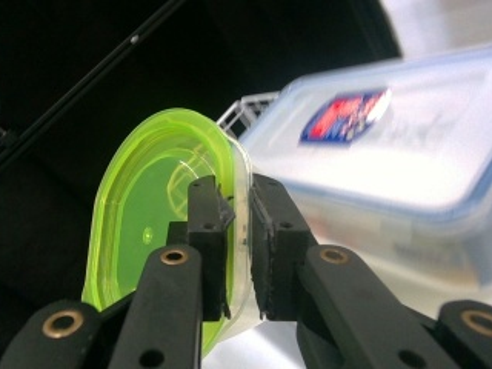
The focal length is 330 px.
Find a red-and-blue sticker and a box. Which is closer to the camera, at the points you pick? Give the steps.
Red-and-blue sticker: pixel (349, 113), depth ~ 21.6 cm
Box: pixel (391, 140), depth ~ 17.7 cm
Comparison: 17.7 < 21.6
Closer: box
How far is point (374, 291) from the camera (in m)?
0.065
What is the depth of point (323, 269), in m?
0.071
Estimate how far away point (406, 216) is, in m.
0.145
